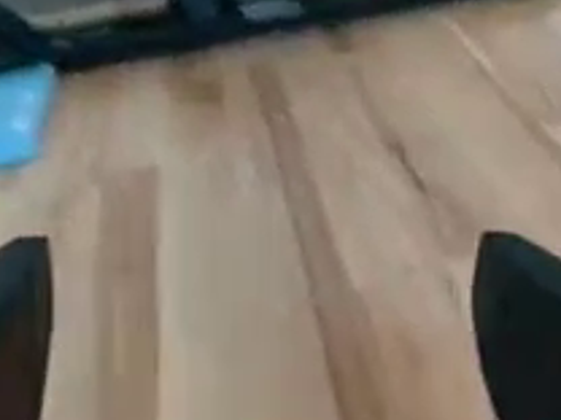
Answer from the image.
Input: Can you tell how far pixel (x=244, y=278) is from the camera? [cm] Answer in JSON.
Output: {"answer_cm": 42.6}
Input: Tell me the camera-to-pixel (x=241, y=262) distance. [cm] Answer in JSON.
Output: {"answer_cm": 44.0}
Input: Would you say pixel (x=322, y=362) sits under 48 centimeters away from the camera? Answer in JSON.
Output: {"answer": true}
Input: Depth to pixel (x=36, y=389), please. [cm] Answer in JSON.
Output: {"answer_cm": 9.4}
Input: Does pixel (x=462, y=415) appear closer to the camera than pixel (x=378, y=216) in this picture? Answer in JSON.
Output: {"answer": true}
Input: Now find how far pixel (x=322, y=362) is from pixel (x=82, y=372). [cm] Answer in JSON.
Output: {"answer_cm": 10.2}
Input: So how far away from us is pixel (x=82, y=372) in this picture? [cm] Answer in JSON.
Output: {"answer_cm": 38.0}
